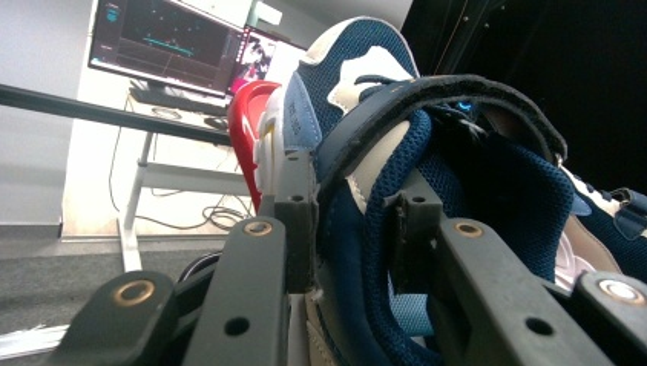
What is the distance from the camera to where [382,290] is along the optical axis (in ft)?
0.292

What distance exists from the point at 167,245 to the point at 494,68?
1.761m

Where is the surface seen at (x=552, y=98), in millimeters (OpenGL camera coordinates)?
(858, 316, -1236)

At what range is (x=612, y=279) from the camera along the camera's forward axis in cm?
6.3

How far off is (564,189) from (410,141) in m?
0.047

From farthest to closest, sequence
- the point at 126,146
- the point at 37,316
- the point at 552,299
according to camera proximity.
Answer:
1. the point at 126,146
2. the point at 37,316
3. the point at 552,299

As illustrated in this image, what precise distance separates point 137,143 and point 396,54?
1683mm

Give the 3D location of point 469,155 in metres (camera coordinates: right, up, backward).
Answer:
(0.053, 0.010, -0.119)

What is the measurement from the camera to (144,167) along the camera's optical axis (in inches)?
62.28

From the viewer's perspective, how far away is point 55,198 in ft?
4.641

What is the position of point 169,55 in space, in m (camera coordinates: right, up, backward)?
(-0.671, 0.554, -1.441)

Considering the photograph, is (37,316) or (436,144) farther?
(37,316)

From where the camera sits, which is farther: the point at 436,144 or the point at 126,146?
the point at 126,146

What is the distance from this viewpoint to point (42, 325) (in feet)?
3.693

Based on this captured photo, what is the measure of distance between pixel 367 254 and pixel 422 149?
34mm

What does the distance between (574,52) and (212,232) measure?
1.932m

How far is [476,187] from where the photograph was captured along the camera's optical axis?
0.404ft

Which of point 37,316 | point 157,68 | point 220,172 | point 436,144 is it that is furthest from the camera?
point 220,172

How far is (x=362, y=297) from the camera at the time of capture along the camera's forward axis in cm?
8.9

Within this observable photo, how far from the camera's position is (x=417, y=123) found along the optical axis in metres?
0.096

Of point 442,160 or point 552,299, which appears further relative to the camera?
point 442,160

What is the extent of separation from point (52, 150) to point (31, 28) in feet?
1.488

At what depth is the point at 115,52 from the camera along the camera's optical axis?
129.6cm
